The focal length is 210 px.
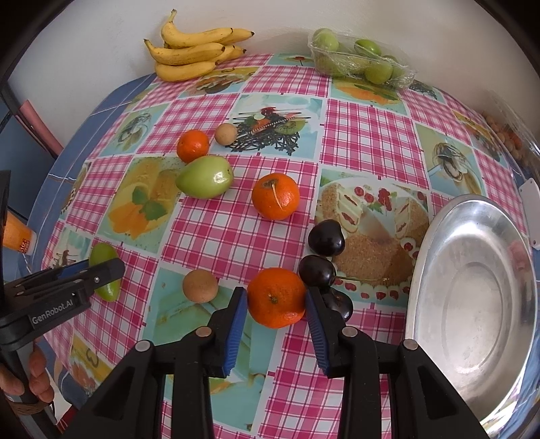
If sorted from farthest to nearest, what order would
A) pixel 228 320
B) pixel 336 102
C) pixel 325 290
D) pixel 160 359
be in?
pixel 336 102, pixel 325 290, pixel 228 320, pixel 160 359

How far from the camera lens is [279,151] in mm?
199

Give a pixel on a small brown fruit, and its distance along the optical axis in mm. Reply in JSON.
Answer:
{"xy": [199, 285], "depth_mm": 138}

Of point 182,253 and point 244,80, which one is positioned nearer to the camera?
point 182,253

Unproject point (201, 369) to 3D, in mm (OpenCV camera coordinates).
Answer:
(-23, 43, 55)

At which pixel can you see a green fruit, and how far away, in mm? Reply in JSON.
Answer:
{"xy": [204, 177], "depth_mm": 159}

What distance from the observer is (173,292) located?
0.516 ft

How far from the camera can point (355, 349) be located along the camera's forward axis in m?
0.063

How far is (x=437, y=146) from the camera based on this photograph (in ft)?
0.623

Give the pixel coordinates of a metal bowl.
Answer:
(473, 304)

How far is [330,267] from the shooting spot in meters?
0.132

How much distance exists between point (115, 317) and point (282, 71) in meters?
0.423

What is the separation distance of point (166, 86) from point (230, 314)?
47.0 cm

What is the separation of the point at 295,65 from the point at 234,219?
32.5cm

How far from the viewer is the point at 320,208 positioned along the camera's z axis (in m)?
0.173

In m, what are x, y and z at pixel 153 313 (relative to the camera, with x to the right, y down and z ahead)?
(-0.106, 0.066, 0.152)

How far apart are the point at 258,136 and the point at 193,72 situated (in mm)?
260

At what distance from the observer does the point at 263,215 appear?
0.161 meters

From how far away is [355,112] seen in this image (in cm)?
21.5

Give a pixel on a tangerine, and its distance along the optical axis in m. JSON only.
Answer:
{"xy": [275, 300], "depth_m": 0.116}

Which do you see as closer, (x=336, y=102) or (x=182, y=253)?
(x=182, y=253)
